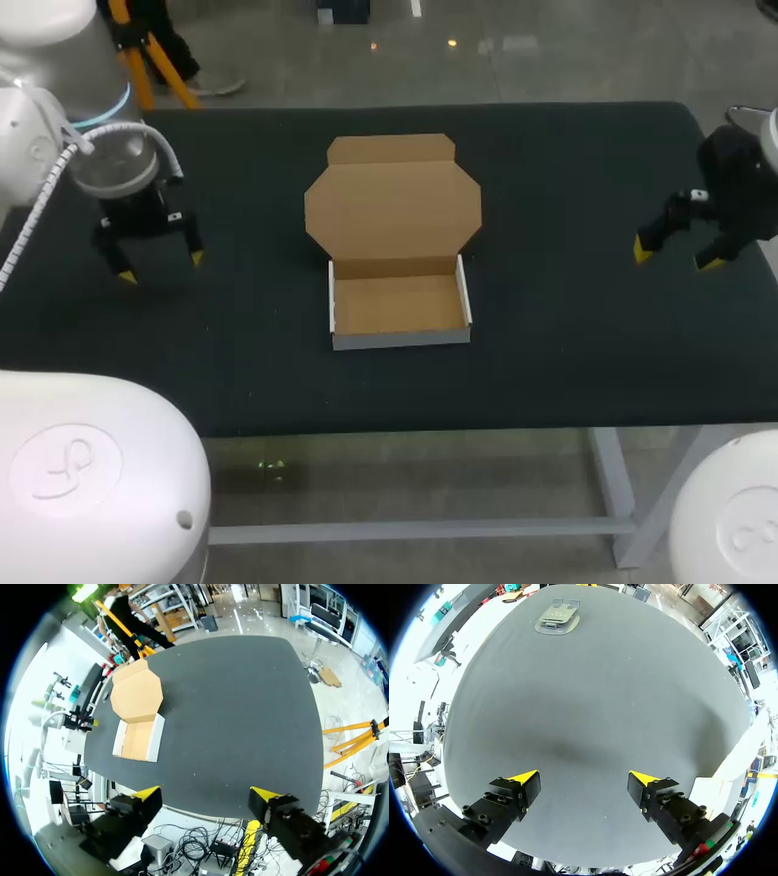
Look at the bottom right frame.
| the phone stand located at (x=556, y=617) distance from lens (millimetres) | 166 |
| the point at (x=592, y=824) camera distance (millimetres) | 153 |
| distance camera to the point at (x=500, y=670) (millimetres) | 169 |
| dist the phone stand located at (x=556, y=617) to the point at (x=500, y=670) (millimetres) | 136 |
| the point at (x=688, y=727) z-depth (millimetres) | 178 |
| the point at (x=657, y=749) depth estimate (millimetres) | 170 |
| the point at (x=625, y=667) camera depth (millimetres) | 181 |
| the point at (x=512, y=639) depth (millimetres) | 176 |
